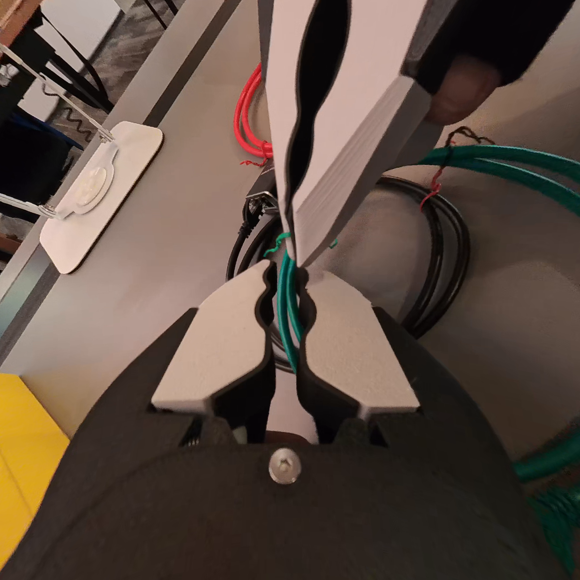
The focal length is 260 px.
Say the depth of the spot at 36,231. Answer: 42.1 cm
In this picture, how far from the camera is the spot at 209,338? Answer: 8.1 cm
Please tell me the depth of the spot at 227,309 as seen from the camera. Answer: 9.3 cm
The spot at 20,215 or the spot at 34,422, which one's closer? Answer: The spot at 34,422
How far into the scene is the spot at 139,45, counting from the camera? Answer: 275.6 cm
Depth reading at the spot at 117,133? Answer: 39.4 cm
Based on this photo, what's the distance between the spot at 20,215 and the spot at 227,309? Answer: 205.5 cm
